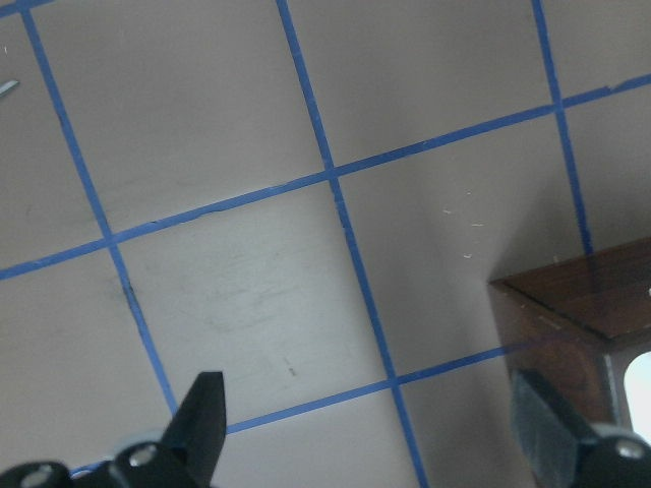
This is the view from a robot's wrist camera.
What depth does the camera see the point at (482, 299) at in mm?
Approx. 507 millimetres
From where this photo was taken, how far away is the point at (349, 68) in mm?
Approx. 479 millimetres
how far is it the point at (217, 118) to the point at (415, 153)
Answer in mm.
Approx. 207 millimetres
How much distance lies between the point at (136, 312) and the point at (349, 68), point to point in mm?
Approx. 339 millimetres
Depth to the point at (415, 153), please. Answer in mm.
Approx. 488 millimetres
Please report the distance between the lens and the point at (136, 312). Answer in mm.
Approx. 502 millimetres
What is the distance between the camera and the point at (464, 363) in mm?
Approx. 513 millimetres
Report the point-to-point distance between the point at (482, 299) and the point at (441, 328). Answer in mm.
Approx. 54 millimetres
